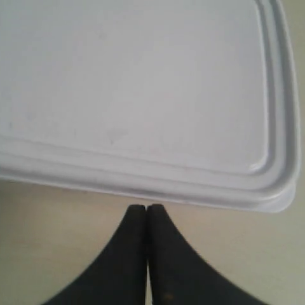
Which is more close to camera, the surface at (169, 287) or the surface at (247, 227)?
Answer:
Looks like the surface at (169, 287).
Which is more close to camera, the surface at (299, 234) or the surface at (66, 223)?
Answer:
Looks like the surface at (66, 223).
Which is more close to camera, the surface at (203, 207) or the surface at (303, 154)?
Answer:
Looks like the surface at (203, 207).
